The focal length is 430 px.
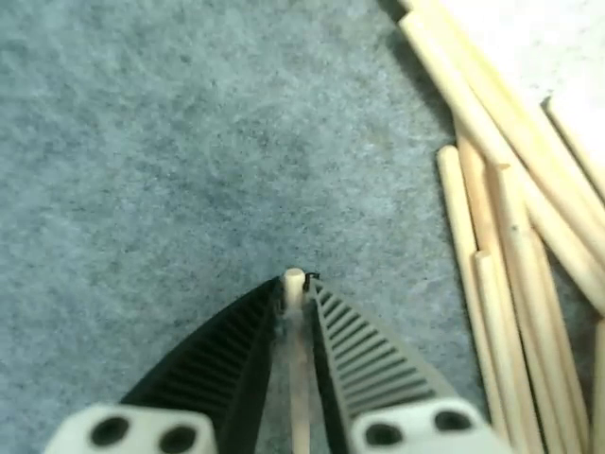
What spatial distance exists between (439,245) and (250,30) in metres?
0.08

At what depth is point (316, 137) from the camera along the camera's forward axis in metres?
0.11

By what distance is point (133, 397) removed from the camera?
8.6cm

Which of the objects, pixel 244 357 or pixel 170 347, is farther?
pixel 170 347

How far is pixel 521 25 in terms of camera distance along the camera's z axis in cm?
10.2

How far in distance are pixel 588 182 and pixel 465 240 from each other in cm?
3.5

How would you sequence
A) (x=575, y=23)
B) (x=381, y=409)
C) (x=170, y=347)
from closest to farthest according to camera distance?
(x=381, y=409), (x=575, y=23), (x=170, y=347)

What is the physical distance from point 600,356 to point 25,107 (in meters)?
0.18

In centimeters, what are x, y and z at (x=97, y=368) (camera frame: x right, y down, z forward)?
(-7.1, 4.9, 14.8)

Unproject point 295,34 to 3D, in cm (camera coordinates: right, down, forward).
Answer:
(-0.2, -4.7, 10.4)

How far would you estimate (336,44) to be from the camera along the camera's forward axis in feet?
0.34

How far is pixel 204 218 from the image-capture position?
0.12 metres

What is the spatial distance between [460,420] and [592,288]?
0.255ft

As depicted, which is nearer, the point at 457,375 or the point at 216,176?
the point at 216,176

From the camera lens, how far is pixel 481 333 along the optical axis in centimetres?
13.5

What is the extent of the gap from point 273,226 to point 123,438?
6.8 cm

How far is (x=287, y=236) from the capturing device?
12.7 centimetres

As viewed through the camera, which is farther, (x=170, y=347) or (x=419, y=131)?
(x=170, y=347)

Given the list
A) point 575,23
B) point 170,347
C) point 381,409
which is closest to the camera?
point 381,409

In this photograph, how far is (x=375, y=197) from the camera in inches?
4.79

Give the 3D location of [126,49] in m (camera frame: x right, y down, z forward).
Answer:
(-0.043, -0.044, 0.105)

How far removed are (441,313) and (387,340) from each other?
0.05 metres

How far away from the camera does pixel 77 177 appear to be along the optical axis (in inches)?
4.71
